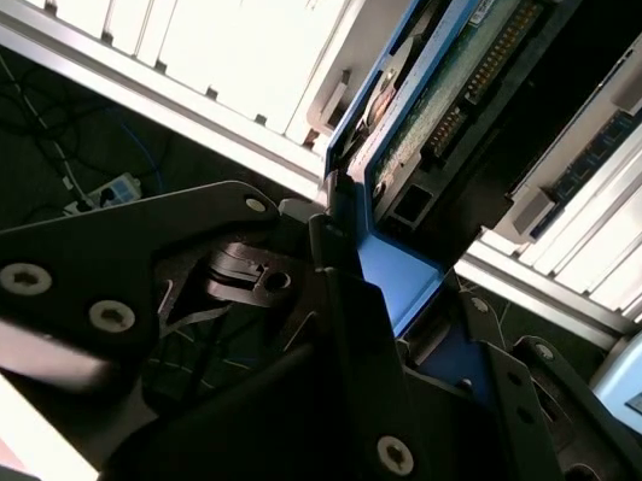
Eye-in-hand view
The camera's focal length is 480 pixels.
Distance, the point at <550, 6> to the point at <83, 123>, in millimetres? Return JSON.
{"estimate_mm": 1339}

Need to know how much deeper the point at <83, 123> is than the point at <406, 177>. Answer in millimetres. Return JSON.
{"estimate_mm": 1118}

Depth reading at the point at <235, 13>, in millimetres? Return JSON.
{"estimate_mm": 329}

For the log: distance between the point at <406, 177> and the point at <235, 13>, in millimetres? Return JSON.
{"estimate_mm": 257}

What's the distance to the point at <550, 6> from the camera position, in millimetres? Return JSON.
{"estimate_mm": 103}

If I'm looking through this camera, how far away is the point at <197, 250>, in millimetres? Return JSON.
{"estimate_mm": 94}

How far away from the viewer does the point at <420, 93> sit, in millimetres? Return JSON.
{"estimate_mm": 150}

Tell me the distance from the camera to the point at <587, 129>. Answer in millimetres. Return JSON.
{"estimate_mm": 339}

